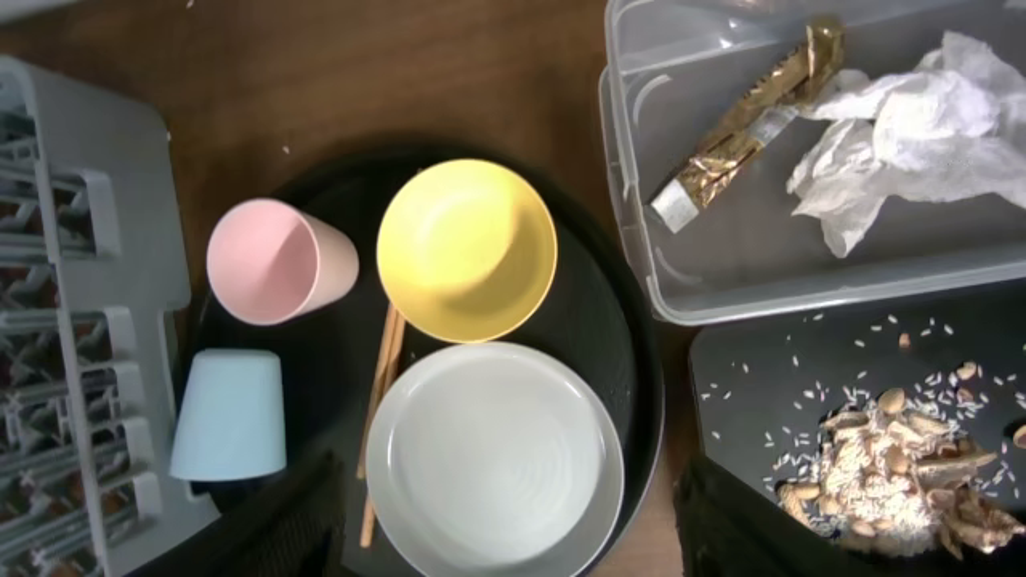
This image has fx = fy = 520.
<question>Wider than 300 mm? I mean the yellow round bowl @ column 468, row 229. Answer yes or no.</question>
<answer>No.</answer>
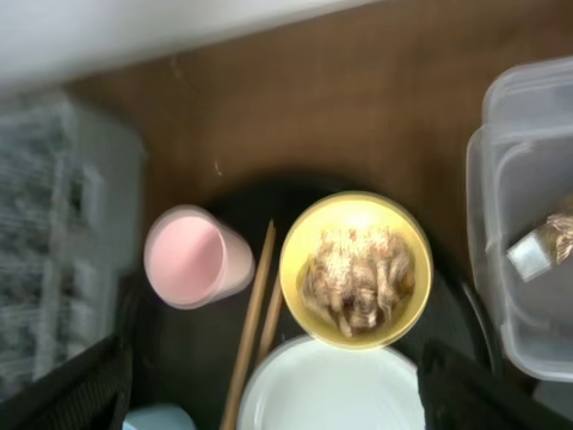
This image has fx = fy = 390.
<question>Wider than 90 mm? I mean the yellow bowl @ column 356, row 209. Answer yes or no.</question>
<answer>Yes.</answer>
